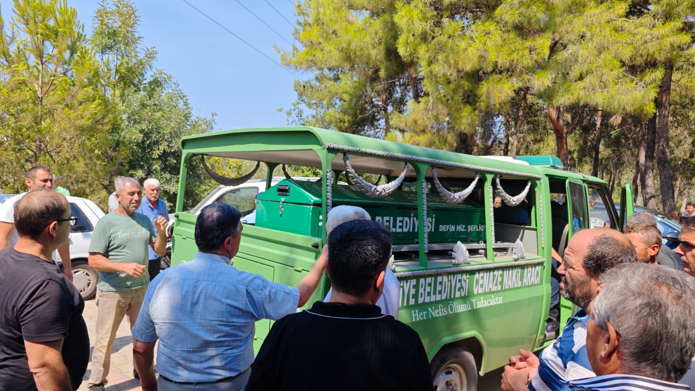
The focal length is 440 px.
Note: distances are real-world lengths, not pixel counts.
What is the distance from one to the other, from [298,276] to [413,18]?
9.48 metres

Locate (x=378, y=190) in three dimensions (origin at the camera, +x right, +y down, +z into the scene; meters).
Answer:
(0.21, -0.03, 3.04)

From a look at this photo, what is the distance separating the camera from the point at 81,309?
6.91ft

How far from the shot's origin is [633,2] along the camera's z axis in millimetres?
12664

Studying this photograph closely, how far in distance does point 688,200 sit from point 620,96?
31985 mm

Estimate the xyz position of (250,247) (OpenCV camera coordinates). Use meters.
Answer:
(-0.74, 0.40, 3.33)

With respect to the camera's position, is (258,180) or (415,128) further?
(415,128)

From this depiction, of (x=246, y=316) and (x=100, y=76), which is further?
(x=100, y=76)

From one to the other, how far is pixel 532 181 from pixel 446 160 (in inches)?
56.5

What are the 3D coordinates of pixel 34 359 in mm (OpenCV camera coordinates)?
(-1308, 685, 1827)

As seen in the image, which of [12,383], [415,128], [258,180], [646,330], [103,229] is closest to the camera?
[646,330]

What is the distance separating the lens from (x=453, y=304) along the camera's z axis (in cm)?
333

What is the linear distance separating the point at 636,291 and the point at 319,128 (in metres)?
1.81

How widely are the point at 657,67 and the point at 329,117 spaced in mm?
9989

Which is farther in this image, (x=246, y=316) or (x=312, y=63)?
(x=312, y=63)

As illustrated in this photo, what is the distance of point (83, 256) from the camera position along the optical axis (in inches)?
267

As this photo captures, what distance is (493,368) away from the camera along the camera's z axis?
12.3 ft

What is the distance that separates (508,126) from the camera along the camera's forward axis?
14547 millimetres

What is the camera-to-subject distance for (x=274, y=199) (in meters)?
3.58

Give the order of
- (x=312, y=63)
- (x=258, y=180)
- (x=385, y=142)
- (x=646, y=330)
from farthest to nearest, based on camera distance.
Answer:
(x=312, y=63)
(x=258, y=180)
(x=385, y=142)
(x=646, y=330)

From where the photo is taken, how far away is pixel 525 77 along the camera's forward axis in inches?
394

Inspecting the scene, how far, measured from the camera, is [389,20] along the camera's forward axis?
12.1m

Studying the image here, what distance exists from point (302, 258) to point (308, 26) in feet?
48.4
